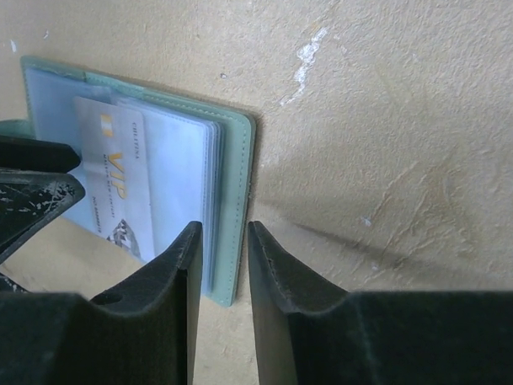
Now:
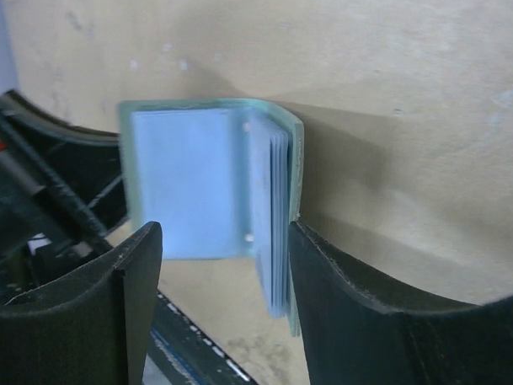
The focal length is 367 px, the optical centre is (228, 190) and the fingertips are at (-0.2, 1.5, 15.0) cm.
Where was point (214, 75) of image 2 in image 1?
[47, 55]
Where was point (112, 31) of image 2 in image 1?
out of view
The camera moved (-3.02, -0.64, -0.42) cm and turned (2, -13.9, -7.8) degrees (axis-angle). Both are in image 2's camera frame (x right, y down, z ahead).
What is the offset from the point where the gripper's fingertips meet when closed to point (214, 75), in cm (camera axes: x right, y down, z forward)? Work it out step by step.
In image 1: (47, 55)
Lens distortion: small
Without the rotation = (47, 55) rotated by (-2, 13.9, 7.8) degrees = (166, 64)
Disparity in x = 166 - 214 = -48 px
Pixels from centre = 166 - 228 = -62 px
Depth = (focal length * move right - pixels from centre * move ahead) / disparity = (367 * (-3.02) - (-62) * (-0.42)) / (-48) = (-1108.34 - 26.04) / (-48) = -1134.38 / (-48) = 23.6 cm
Right of the camera = (x - centre x) * depth / focal length = (214 - 228) * 23.6 / 367 = -0.9 cm
Down from the camera = (y - centre y) * depth / focal length = (75 - 190) * 23.6 / 367 = -7.4 cm
From the fingertips = (right, down, depth) - fingertips = (-0.9, -7.4, 23.6) - (-0.2, 1.5, 15.0) = (-0.7, -8.9, 8.6) cm
Between the fingers? no
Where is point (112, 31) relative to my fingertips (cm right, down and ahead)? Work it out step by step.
In image 1: out of view, so can't triangulate
Depth by eye: about 31.3 cm
Right of the camera: about -10.0 cm
Down from the camera: about -13.7 cm
From the fingertips = (right, down, depth) - fingertips = (-10.0, -13.7, 31.3) - (-0.2, 1.5, 15.0) = (-9.8, -15.2, 16.3) cm
Between the fingers? no
